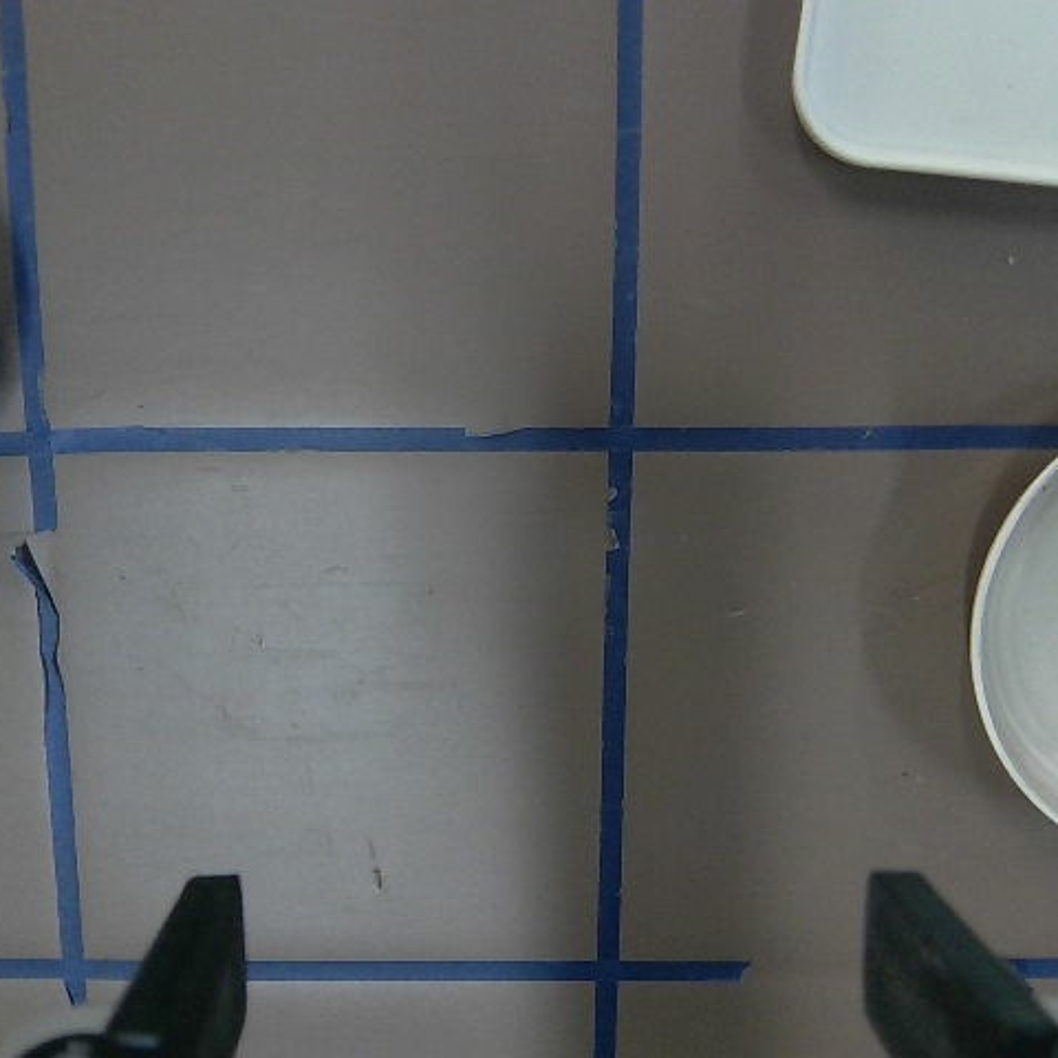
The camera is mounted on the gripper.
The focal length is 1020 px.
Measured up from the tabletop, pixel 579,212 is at 0.0 centimetres.
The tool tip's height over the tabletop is 27.4 centimetres.
